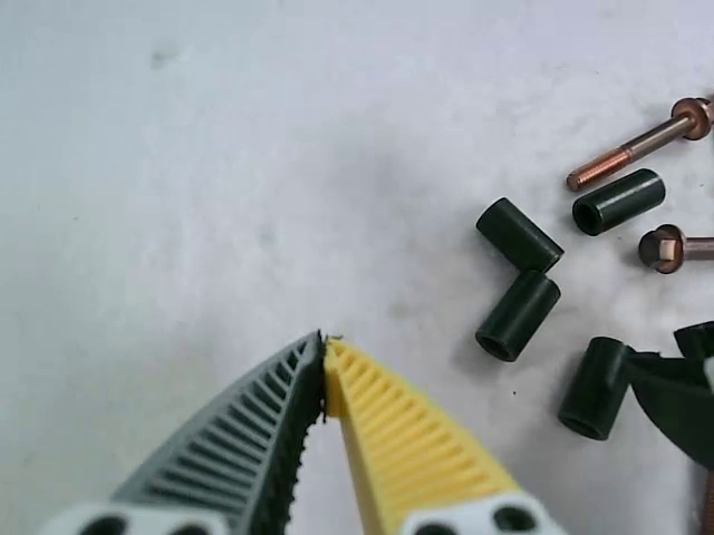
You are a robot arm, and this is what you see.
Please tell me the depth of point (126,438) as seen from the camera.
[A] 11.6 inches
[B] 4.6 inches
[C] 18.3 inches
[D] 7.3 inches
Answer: D
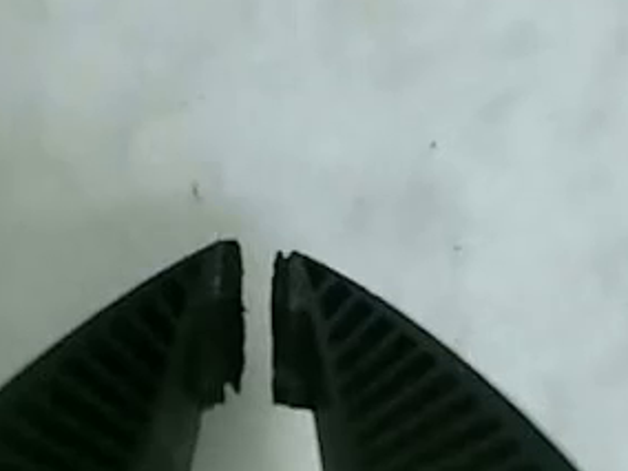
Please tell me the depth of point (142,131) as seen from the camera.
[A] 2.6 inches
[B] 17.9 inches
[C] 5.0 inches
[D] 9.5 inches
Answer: C
